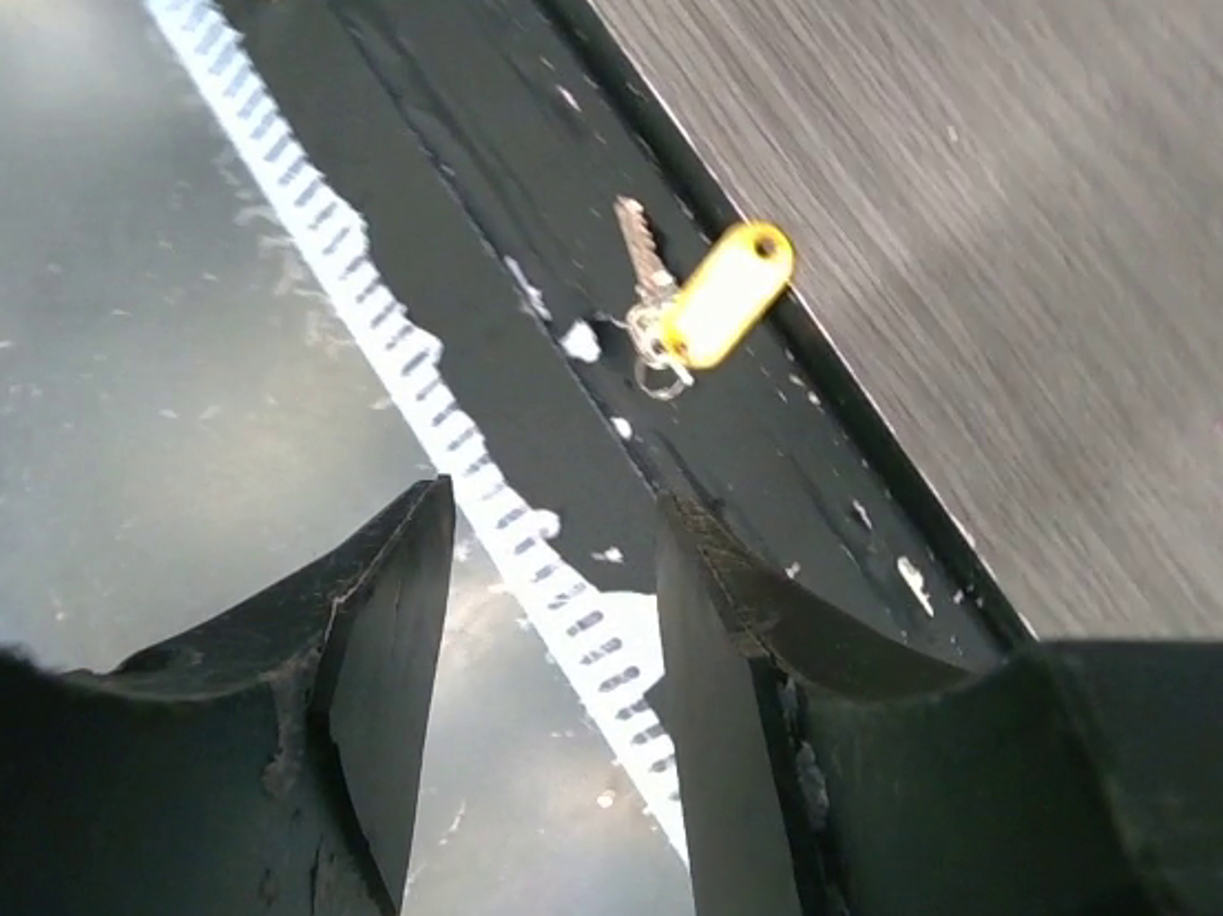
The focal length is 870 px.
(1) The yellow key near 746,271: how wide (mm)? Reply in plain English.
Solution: About 24 mm across.
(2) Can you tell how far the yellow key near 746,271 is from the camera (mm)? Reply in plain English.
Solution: The camera is 253 mm from the yellow key near 746,271.
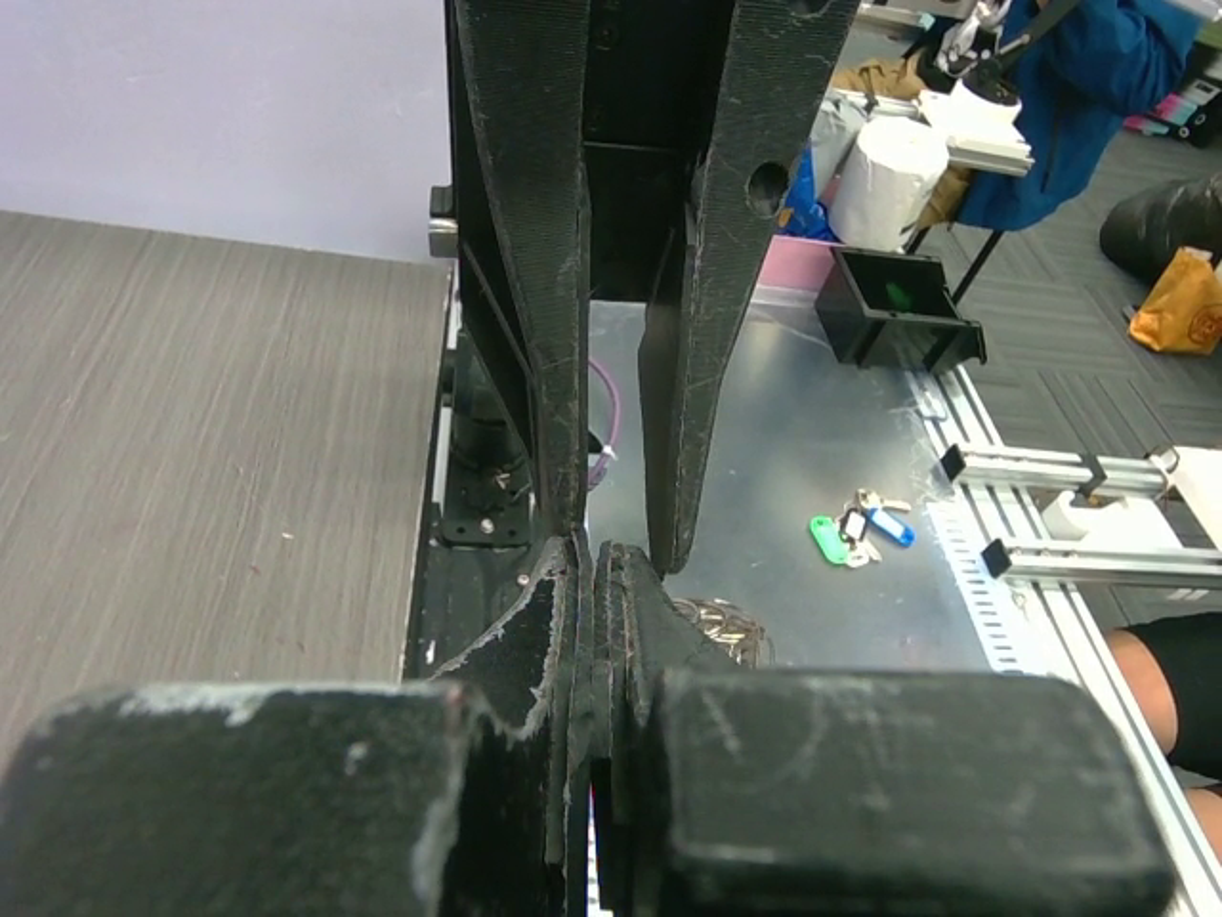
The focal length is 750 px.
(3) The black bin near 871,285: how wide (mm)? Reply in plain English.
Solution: About 172 mm across.
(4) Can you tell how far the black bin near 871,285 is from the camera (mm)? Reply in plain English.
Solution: The camera is 869 mm from the black bin near 871,285.
